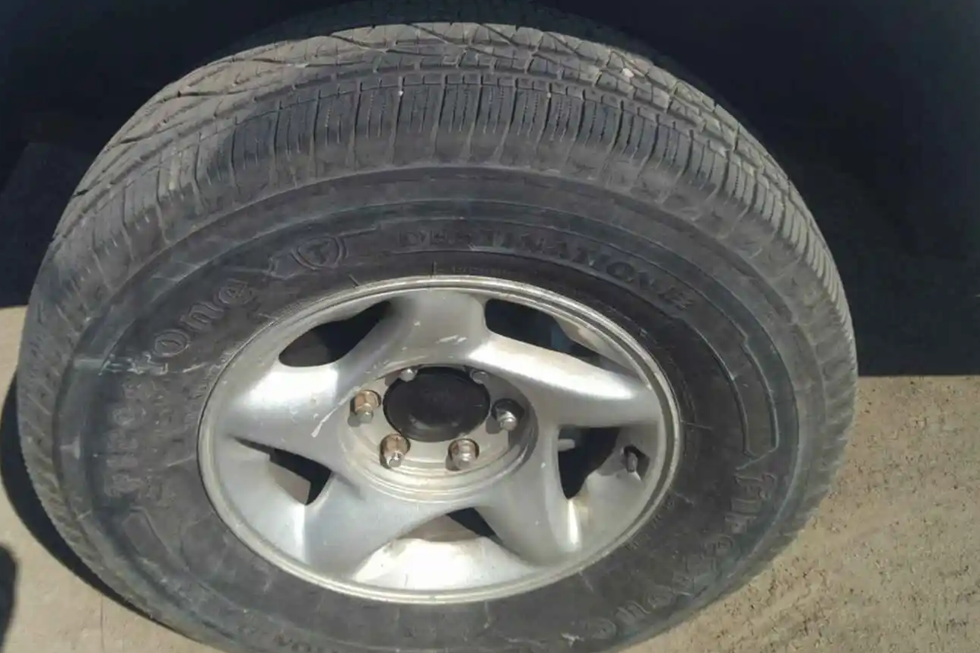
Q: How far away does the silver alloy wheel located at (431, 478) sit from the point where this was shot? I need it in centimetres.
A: The silver alloy wheel located at (431, 478) has a depth from the camera of 143.8 centimetres.
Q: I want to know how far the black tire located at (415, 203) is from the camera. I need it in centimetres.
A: The black tire located at (415, 203) has a depth from the camera of 119.6 centimetres.
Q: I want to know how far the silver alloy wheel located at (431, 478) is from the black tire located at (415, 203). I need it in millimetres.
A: The estimated distance from the black tire located at (415, 203) to the silver alloy wheel located at (431, 478) is 362 millimetres.
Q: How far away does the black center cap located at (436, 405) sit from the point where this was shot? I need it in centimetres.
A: Looking through the camera, the black center cap located at (436, 405) is about 139.7 centimetres away.
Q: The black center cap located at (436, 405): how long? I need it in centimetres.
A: The estimate for the length of the black center cap located at (436, 405) is 10.0 centimetres.
